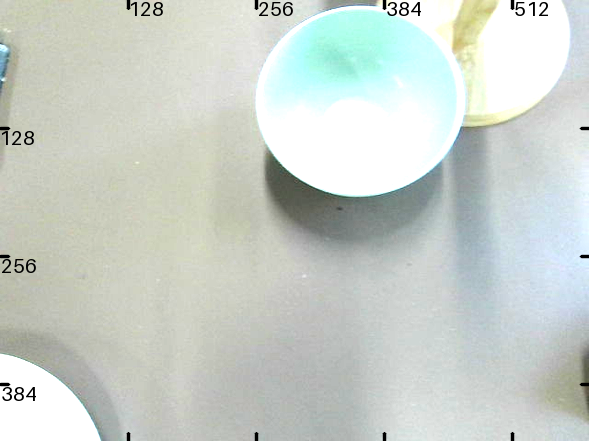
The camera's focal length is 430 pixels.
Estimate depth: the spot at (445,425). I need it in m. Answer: 0.290 m
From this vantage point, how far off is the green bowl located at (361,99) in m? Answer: 0.328 m
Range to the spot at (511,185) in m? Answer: 0.315 m
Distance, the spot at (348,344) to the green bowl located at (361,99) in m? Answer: 0.184 m
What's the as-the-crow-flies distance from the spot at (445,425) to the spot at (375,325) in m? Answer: 0.080 m
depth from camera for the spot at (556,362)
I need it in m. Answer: 0.290 m
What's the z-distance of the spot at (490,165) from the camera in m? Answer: 0.320 m
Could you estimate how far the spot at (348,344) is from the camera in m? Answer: 0.306 m
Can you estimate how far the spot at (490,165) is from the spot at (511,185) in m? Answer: 0.022 m
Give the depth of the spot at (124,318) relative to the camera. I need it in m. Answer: 0.327 m
